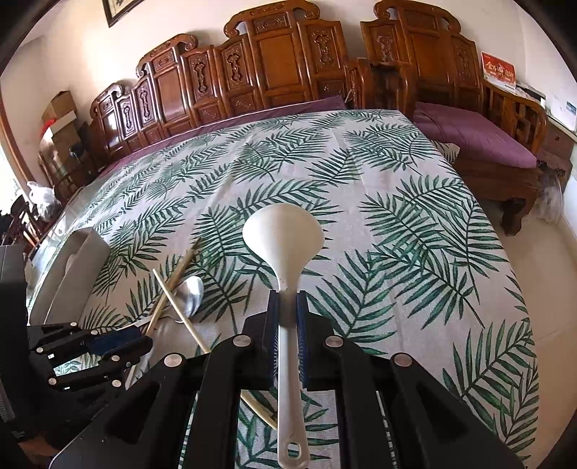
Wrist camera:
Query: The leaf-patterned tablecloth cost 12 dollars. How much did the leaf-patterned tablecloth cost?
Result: The tablecloth cost 12 dollars.
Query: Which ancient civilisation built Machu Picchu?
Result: The Inca
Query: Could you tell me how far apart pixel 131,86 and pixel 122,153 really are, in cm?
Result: About 55.8 cm apart.
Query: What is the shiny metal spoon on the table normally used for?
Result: Eating or stirring food
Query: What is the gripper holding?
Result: A white spoon-shaped utensil
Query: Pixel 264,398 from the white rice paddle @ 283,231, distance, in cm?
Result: Estimated: 11.8 cm.
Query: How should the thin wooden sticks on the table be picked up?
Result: Gently, gripping near the middle
